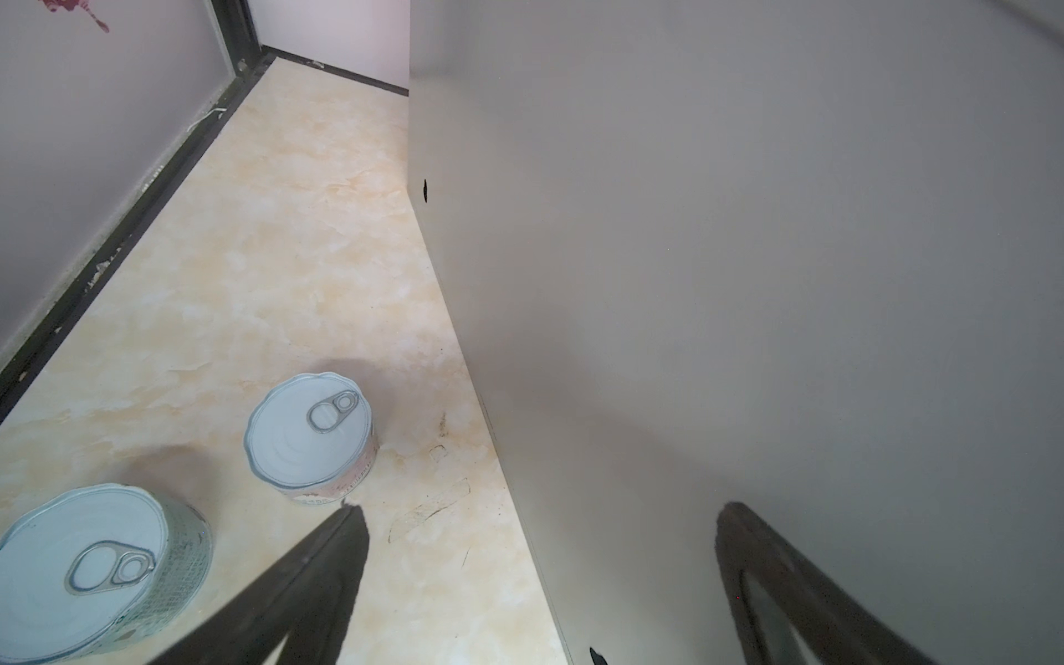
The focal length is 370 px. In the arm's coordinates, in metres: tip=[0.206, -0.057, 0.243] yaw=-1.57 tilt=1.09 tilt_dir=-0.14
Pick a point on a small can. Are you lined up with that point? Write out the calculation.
Small can: pixel (308, 437)
Where the gripper would land, going straight down: (453, 570)
Gap right in the picture ≈ -0.107 m
Gap up in the picture ≈ 0.066 m
Picture right, in the arm's axes = (cos(yaw), sin(yaw)) = (cos(-1.57), sin(-1.57)) = (0.001, -1.000)
Picture up, in the arm's axes = (-sin(yaw), cos(yaw)) = (1.000, 0.001)
Move = gap right * picture right + gap up * picture up = -0.107 * (0.001, -1.000) + 0.066 * (1.000, 0.001) = (0.066, 0.107) m
Target = tip + move = (0.206, -0.057) + (0.066, 0.107) = (0.272, 0.050) m
Distance to move = sqrt(0.066^2 + 0.107^2) = 0.126 m
Lined up (within 0.02 m)? 0.126 >= 0.02, so no
